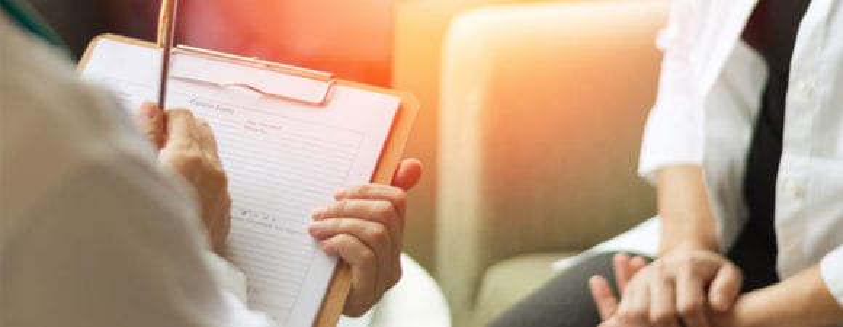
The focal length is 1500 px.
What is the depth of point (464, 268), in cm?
148.1
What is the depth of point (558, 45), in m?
1.441
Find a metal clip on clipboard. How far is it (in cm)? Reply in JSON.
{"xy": [268, 70], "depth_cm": 107.6}
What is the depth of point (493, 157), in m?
1.452
